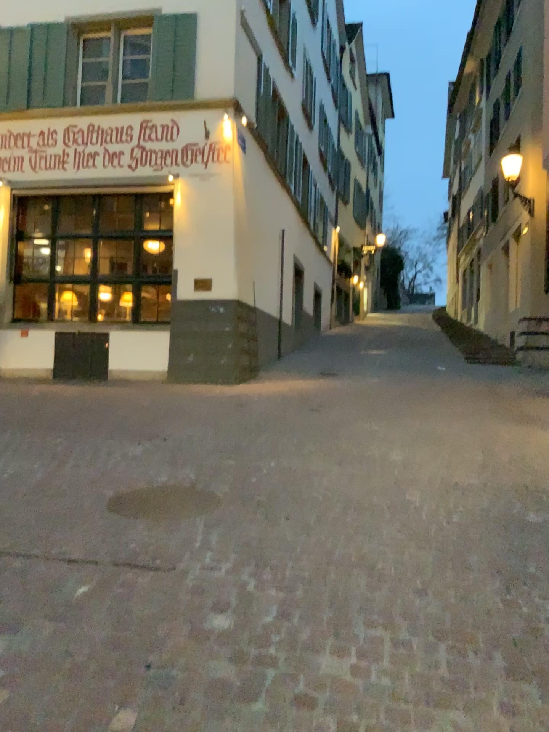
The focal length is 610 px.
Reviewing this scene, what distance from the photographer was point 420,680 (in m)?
2.09

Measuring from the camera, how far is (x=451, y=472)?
16.3ft

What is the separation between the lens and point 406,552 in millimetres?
3189

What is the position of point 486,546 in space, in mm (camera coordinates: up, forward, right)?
(-1030, 3326, 1164)

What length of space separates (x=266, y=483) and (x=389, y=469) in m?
1.13

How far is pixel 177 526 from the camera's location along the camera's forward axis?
3.45 metres

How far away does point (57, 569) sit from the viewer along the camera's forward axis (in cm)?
283

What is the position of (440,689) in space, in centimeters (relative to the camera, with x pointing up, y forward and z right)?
(-112, 206, 56)

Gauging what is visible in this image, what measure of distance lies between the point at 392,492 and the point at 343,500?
0.46 metres

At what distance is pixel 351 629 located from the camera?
239 cm

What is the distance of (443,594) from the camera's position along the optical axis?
2717mm

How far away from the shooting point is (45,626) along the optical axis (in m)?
2.35

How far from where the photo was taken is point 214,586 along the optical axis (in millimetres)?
2723

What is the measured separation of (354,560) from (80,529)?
4.95 ft

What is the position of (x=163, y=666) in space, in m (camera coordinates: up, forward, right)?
(-1.08, 2.13, -0.39)

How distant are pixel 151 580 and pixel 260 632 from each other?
64 cm
